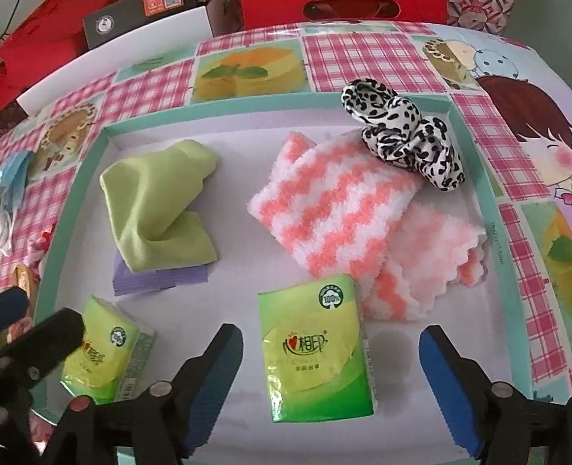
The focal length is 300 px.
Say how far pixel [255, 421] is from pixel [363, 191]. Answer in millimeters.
I get 131 millimeters.
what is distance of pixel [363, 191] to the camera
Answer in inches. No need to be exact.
It's about 6 inches away.
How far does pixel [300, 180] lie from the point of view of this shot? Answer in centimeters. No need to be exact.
The depth is 15 centimeters.
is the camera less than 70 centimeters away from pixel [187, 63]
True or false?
true
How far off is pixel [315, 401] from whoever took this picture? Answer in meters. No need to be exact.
Looks like 0.11 meters.
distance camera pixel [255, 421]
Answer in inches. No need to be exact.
Roughly 5 inches from the viewpoint.
